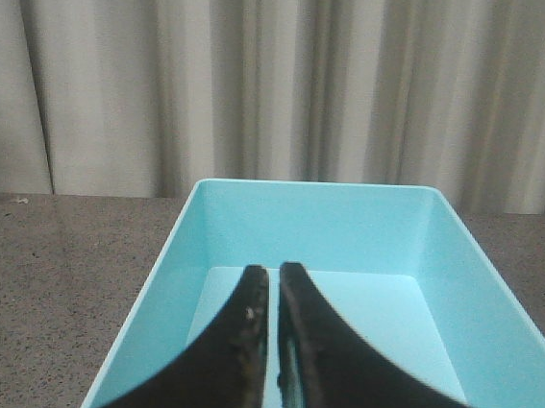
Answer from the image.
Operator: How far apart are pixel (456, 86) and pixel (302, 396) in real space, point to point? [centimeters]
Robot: 61.3 centimeters
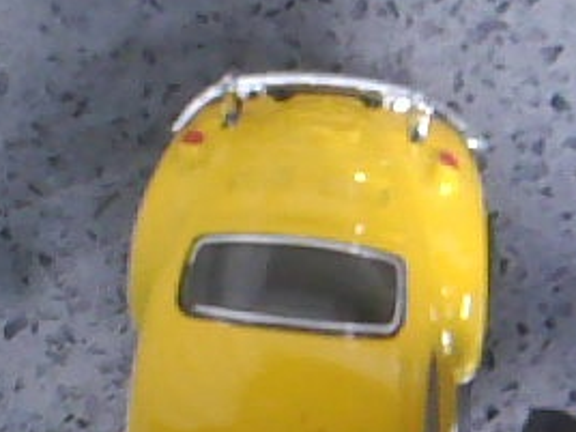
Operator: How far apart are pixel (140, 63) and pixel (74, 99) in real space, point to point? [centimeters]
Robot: 1.1 centimeters
